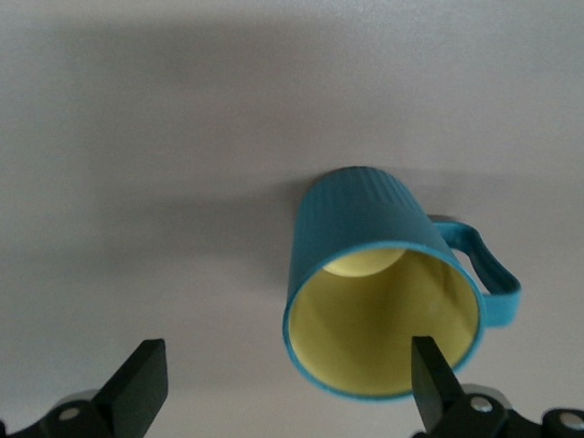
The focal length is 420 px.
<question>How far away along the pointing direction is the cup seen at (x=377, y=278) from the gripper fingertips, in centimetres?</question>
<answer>Estimated 8.7 centimetres.</answer>
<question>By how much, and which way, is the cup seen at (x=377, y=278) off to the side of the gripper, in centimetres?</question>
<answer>Roughly 4.8 centimetres to the right.</answer>
